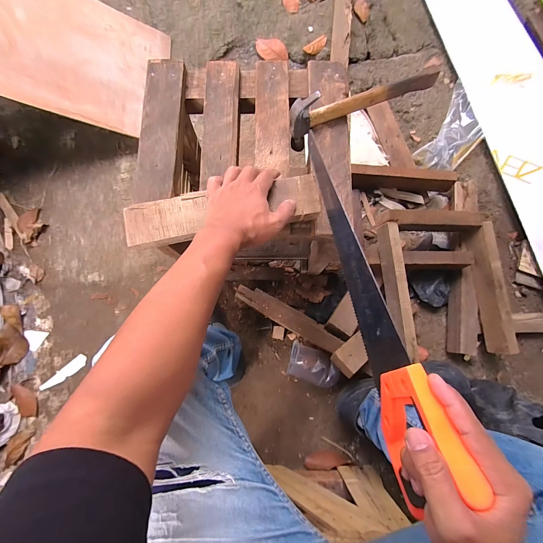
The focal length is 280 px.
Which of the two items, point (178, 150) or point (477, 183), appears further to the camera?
point (477, 183)

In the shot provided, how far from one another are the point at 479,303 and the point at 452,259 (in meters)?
0.148

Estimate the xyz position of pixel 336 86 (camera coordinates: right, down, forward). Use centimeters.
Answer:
(10.9, -30.8, 46.5)

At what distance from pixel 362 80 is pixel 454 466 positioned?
1.058 m

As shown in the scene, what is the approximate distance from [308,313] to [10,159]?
1036 millimetres

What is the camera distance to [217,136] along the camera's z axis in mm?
453

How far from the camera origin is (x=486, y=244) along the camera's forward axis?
2.306 ft

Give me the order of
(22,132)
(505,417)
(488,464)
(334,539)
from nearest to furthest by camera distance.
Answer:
(488,464), (334,539), (505,417), (22,132)

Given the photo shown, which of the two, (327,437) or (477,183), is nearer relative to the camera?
(327,437)

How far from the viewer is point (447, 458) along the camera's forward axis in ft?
0.689

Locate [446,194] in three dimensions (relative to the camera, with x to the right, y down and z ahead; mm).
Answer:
(535, -236, 853)

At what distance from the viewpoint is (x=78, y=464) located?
162mm

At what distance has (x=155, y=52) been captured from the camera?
91.5 centimetres

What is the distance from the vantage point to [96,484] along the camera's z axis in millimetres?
158

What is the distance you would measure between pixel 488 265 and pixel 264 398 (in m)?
0.669

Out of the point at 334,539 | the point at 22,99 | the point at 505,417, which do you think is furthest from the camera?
the point at 22,99

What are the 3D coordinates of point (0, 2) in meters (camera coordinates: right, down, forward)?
(-0.696, -0.689, 0.715)

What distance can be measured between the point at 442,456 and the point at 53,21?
124.2 cm

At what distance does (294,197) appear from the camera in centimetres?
39.8

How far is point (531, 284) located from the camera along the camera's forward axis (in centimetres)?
77.3

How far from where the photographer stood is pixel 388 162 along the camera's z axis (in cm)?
81.9

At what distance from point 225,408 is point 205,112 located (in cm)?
45.7

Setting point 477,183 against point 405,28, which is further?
point 405,28
